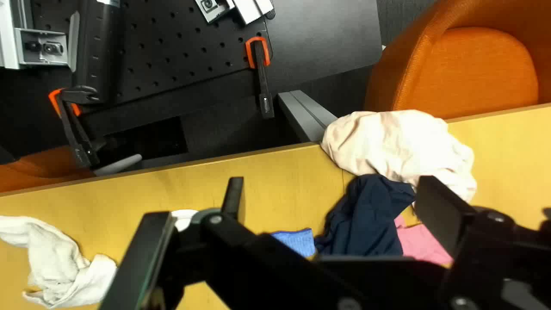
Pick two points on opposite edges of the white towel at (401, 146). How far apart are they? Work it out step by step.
Physical size ≈ 31.8 cm
Endpoints: (327, 128), (472, 163)
Size in pixels = sqrt((472 - 327)^2 + (163 - 128)^2) = 149 px
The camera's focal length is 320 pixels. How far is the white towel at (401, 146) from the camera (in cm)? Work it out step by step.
Distance from the camera = focal length * physical size / size in pixels = 320 * 31.8 / 149 = 68.3 cm
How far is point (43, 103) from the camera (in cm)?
46.9
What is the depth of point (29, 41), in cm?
41.6
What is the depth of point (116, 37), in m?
0.42
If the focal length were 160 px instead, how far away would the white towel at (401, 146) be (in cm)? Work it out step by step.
Distance from the camera = focal length * physical size / size in pixels = 160 * 31.8 / 149 = 34.1 cm
